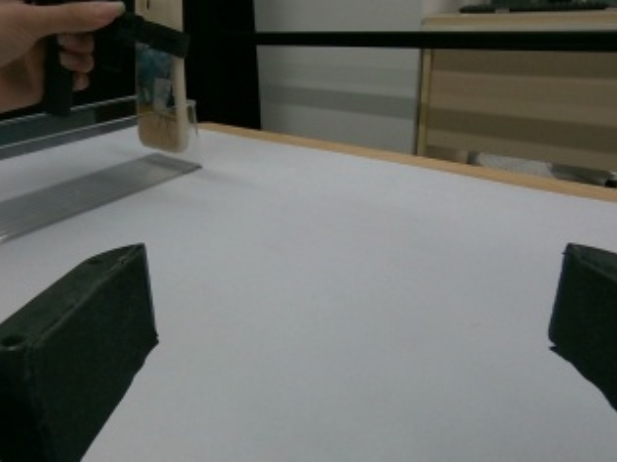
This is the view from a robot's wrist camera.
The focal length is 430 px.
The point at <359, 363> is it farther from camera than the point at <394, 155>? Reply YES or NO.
NO
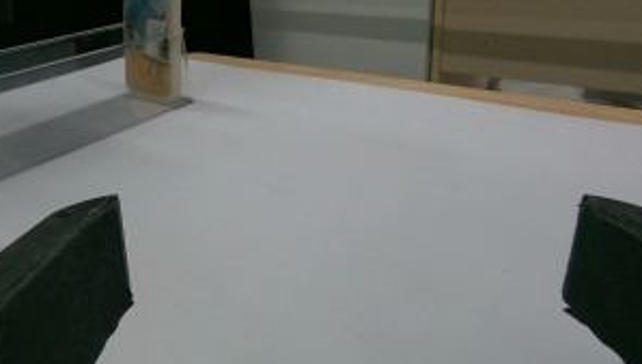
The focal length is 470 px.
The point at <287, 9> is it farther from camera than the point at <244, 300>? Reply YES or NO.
YES
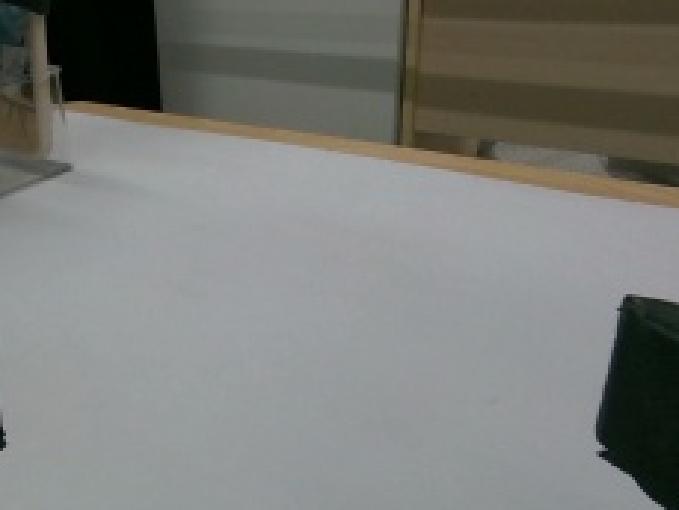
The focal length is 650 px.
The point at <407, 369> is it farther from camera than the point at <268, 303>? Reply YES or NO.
NO
